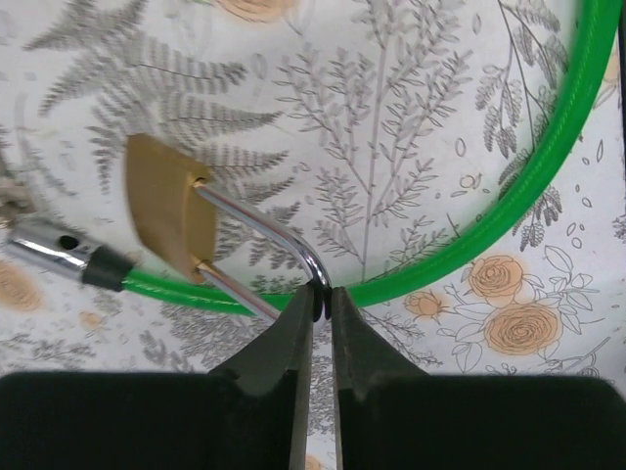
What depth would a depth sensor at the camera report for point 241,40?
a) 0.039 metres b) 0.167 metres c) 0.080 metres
b)
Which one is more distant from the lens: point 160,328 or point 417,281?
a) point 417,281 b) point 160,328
b)
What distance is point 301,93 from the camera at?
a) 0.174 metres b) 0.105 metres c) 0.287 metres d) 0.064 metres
a)
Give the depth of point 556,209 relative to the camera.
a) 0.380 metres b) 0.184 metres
b)
